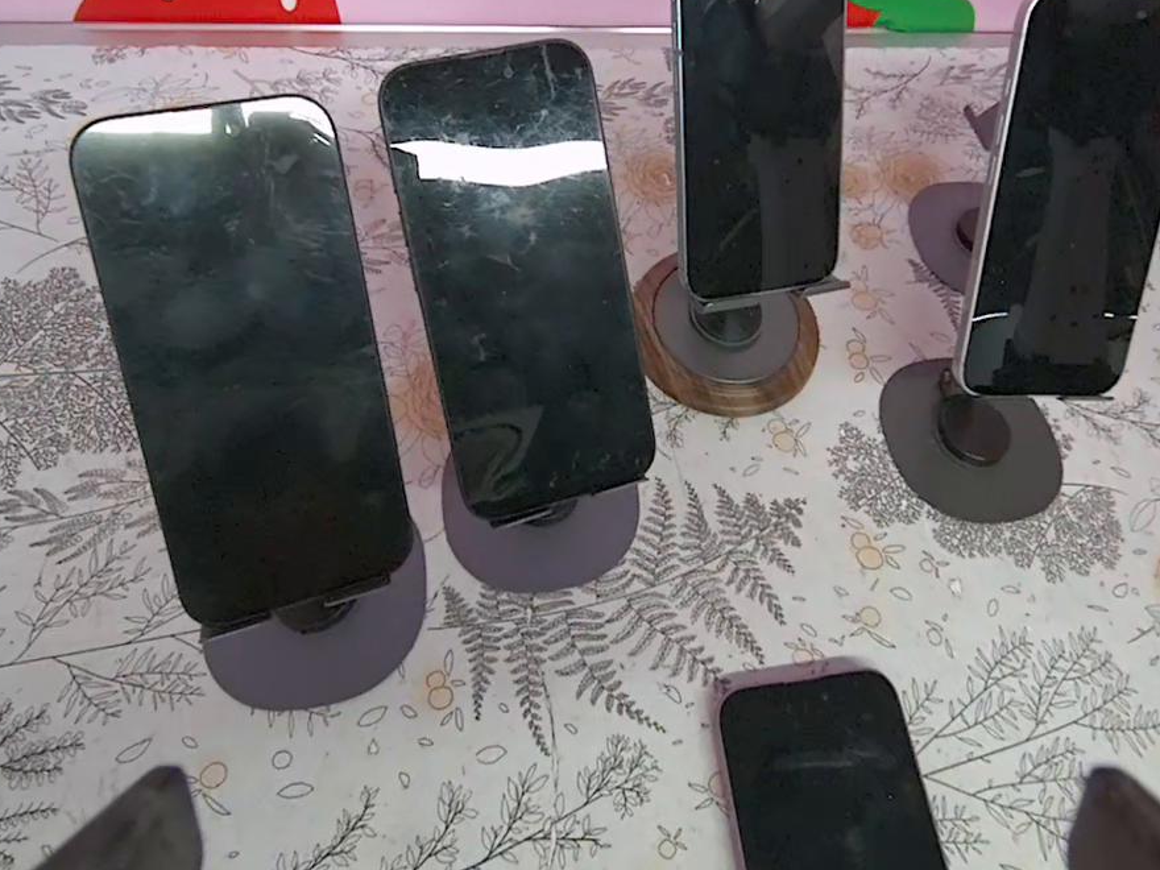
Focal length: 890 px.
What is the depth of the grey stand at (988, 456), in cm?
39.1
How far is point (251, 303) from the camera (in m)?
0.266
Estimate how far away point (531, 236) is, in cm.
30.0
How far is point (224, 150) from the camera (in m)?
0.257
